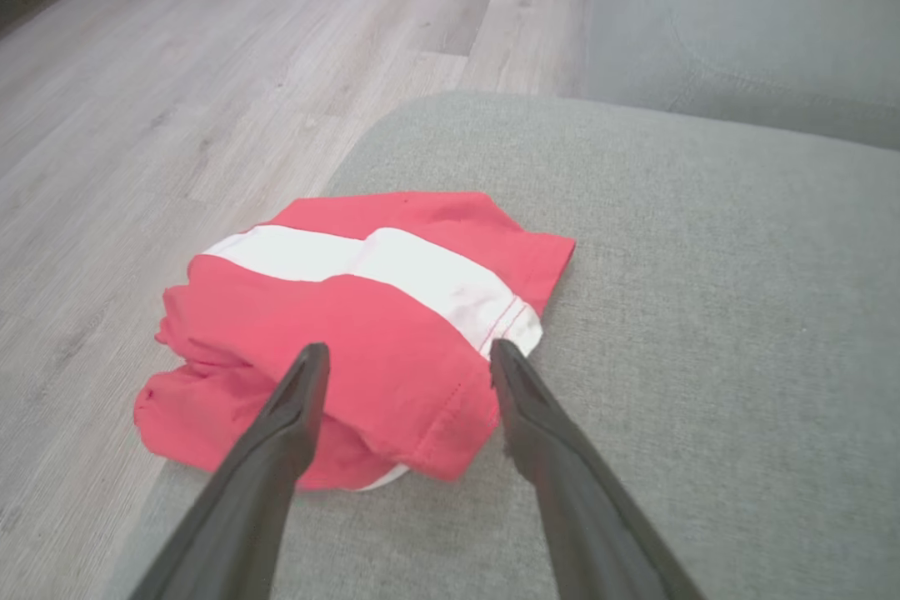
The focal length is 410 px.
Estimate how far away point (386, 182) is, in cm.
27.1
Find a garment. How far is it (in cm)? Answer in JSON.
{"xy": [374, 334], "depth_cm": 14.9}
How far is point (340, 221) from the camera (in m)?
0.224
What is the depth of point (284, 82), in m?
0.998
